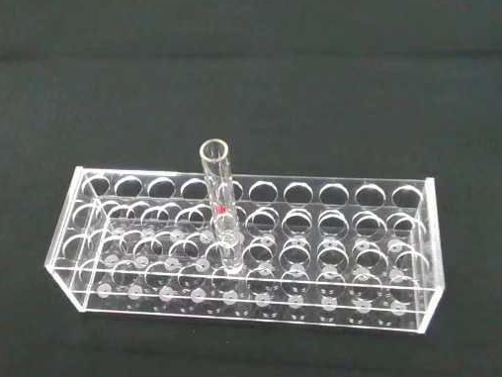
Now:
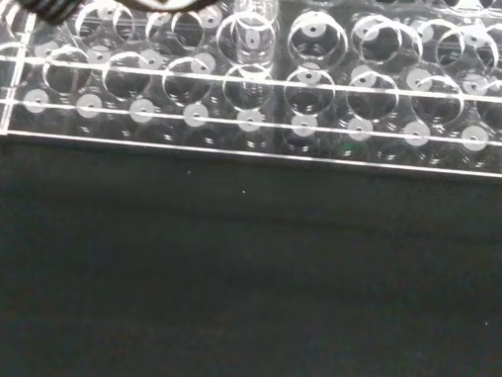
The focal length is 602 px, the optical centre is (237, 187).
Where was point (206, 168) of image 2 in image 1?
[204, 328]
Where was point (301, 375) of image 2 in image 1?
out of view
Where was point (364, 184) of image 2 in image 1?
[299, 335]
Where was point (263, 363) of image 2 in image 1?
out of view
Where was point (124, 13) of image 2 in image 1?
[156, 237]
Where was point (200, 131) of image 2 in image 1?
[201, 305]
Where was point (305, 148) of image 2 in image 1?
[264, 314]
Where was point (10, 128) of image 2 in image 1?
[87, 307]
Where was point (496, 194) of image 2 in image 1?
[379, 339]
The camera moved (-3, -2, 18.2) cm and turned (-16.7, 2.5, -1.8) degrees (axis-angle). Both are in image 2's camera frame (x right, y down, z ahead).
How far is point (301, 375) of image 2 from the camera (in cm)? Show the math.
Match in image 1: out of view, so can't triangulate
Depth ≈ 23.6 cm
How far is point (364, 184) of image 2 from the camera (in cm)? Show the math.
Match in image 1: (299, 335)
Lens distortion: small
Without the rotation = (299, 335) rotated by (16.7, -2.5, 1.8) degrees = (269, 158)
Disparity in x = 269 - 364 = -95 px
Pixels from centre = 269 - 237 = 32 px
Depth = (focal length * move right - pixels from centre * move ahead) / disparity = (602 * (-3) - 32 * 18.2) / (-95) = (-1806 - 582.4) / (-95) = -2388.4 / (-95) = 25.1 cm
